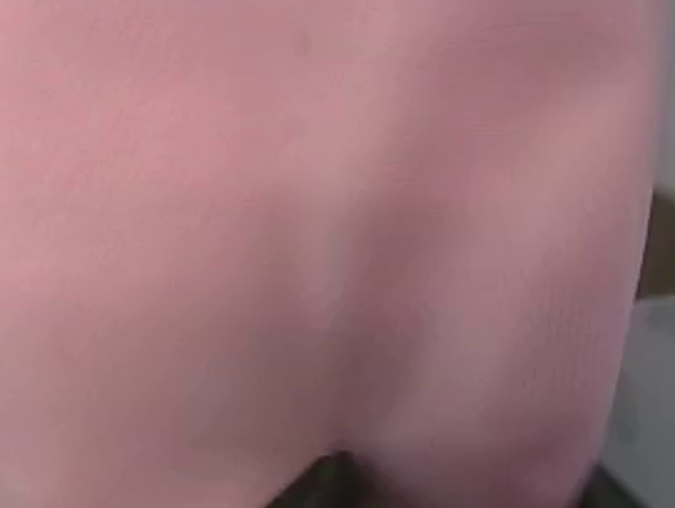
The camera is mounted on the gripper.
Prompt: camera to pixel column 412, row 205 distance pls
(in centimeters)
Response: 13.1

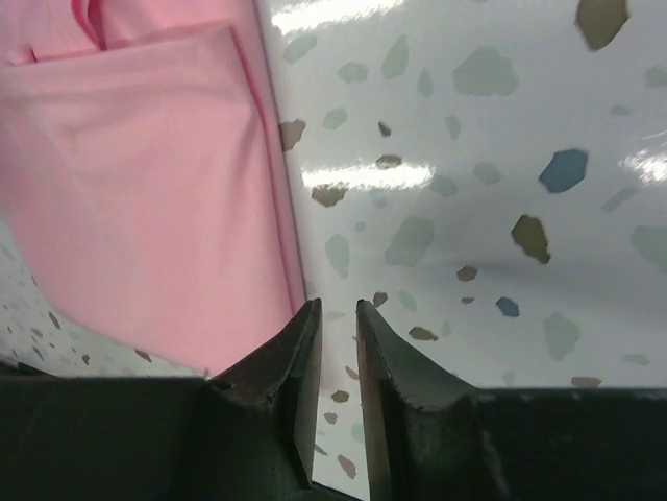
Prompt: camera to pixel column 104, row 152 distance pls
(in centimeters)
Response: 23.0

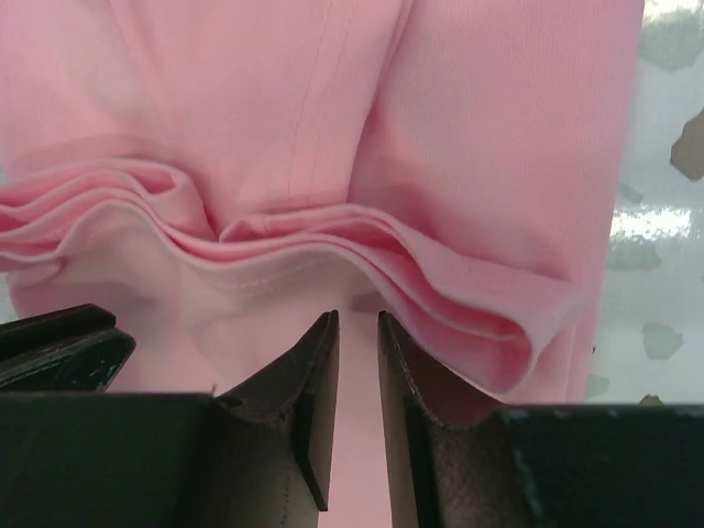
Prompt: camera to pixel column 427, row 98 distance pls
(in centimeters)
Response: 13.2

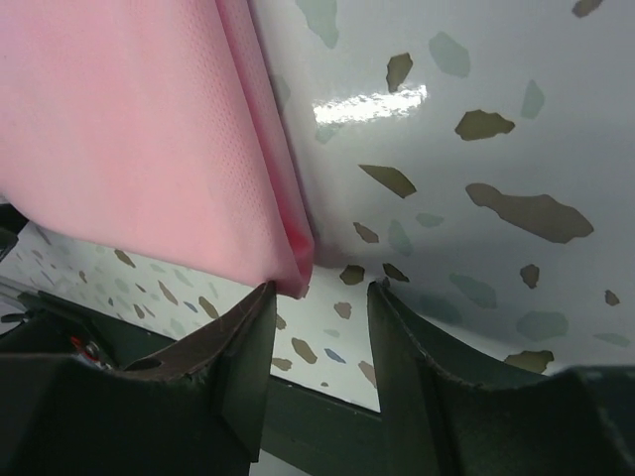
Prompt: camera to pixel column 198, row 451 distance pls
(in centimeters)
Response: 6.5

